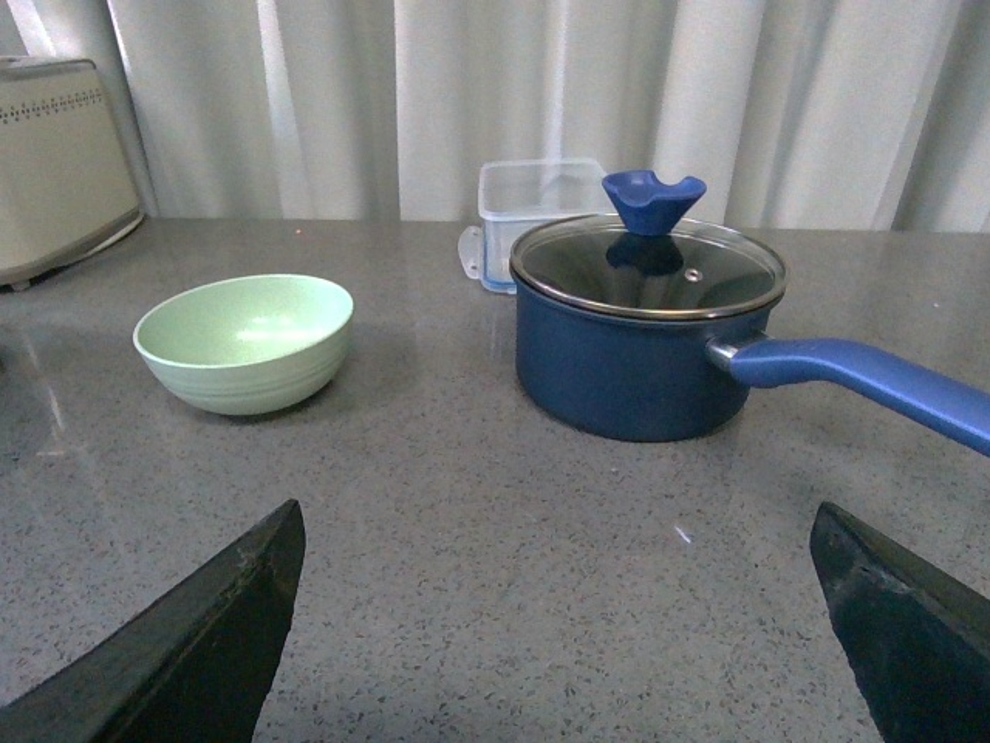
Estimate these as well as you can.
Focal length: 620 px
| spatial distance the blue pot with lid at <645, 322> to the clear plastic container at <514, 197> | 0.447 m. |
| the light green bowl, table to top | 0.058 m. |
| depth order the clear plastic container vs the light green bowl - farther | The clear plastic container. |
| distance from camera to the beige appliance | 0.629 m. |
